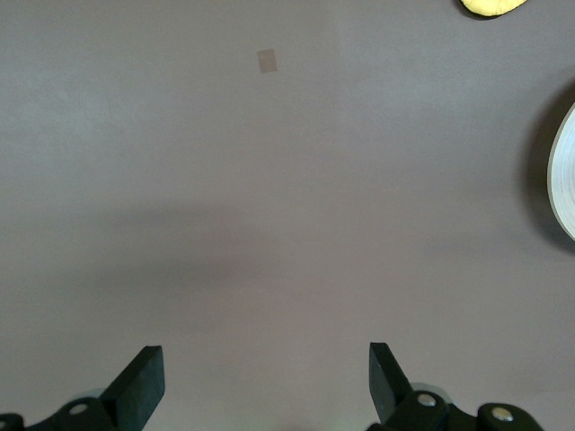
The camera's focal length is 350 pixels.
1. distance camera the surface at 236,37
A) 0.48 m
B) 0.19 m
C) 0.30 m
A
2. Where along the depth axis is the surface at 32,368, counting from the camera?
A) 0.16 m
B) 0.60 m
C) 1.14 m
D) 0.31 m
B
3. The surface at 509,87 — depth?
A) 0.12 m
B) 0.25 m
C) 0.49 m
C
4. Estimate how far from the lens the surface at 424,175 is.
A) 0.13 m
B) 0.26 m
C) 1.06 m
D) 0.52 m
D
5. Find the depth of the surface at 411,278.
A) 1.02 m
B) 0.56 m
C) 1.87 m
D) 3.41 m
B
6. Could you estimate how far the surface at 440,235 is from the camera?
A) 1.19 m
B) 0.11 m
C) 0.25 m
D) 0.54 m
D
7. Estimate depth: the surface at 230,323.
A) 1.06 m
B) 1.95 m
C) 0.58 m
C
